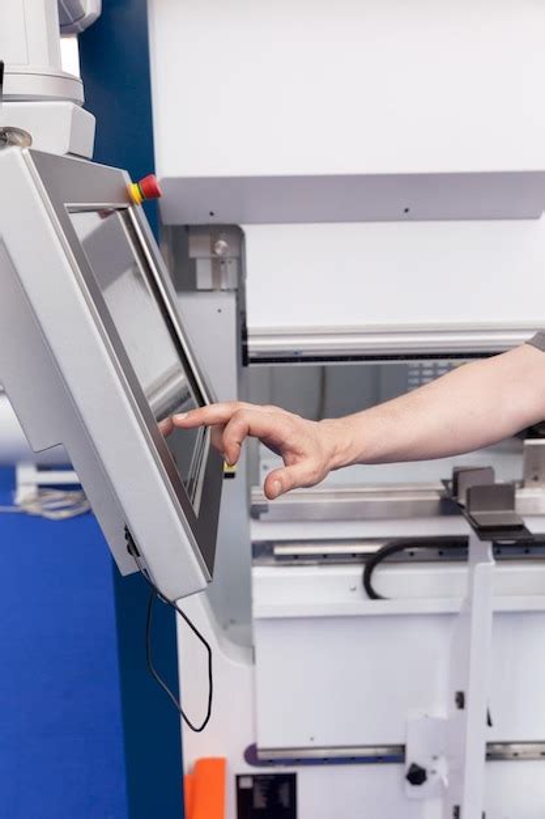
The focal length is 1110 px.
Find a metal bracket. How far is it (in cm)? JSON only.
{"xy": [488, 505], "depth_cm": 143.9}
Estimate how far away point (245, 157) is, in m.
1.33
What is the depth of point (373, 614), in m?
1.56
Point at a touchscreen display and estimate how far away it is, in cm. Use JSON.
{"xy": [143, 330], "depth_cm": 109.9}
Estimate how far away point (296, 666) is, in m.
1.60
